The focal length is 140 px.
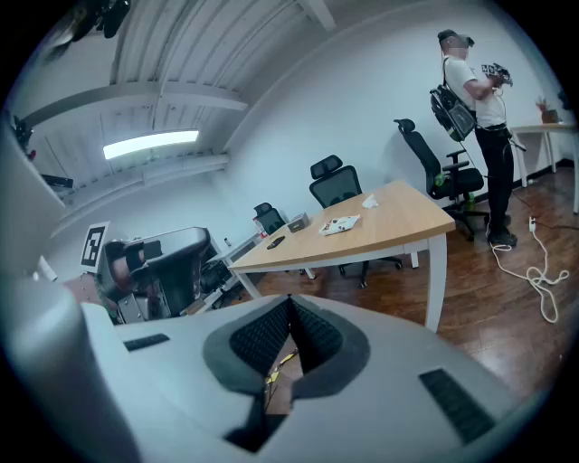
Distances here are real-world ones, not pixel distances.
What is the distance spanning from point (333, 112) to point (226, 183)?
266.6 centimetres

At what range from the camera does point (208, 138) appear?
7.827ft

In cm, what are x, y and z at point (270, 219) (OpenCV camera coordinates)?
(-29.4, -18.1, 226.4)

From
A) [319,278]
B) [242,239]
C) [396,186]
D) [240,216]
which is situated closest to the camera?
[396,186]

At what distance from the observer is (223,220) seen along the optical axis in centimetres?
303.5

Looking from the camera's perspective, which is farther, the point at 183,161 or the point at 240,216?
the point at 240,216

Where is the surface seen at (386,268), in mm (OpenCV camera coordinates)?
(936, 363, 1120)

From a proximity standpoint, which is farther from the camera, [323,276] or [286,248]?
[323,276]

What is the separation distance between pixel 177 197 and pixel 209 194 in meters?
0.73

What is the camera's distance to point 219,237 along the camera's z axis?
114.08 inches

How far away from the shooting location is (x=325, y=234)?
1.925ft

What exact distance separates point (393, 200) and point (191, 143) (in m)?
3.46

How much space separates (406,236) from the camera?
11.22 inches

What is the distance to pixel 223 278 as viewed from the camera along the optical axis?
7.022 ft

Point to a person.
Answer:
(474, 99)

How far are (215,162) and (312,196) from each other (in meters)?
2.16

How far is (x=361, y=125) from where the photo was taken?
1.30 m

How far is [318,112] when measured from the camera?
1.47m
